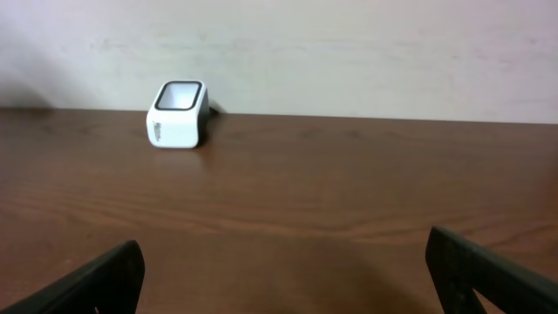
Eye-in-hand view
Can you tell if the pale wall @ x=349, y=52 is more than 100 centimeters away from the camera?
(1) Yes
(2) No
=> 2
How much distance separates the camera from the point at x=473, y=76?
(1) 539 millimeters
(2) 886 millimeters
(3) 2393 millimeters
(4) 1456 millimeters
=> 1
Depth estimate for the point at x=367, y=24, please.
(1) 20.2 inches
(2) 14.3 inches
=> 1
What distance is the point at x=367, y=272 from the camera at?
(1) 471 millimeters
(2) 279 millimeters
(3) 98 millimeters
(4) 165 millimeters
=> 2
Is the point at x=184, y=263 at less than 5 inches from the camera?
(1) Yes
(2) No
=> 2
